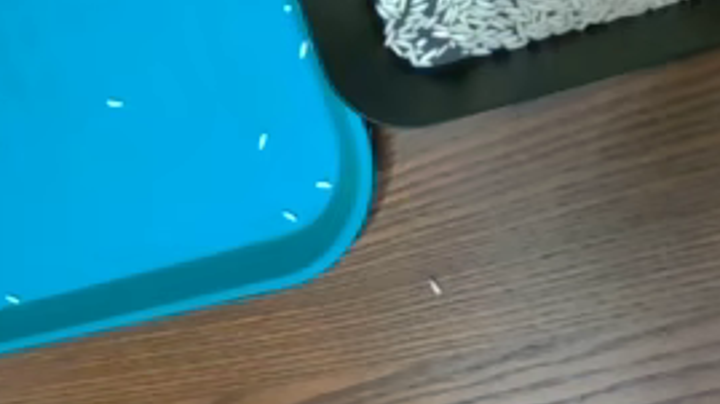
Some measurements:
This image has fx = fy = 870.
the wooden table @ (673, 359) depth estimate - 301 millimetres
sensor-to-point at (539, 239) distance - 298 millimetres
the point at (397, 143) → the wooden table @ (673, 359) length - 118 millimetres
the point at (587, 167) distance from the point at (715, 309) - 63 millimetres
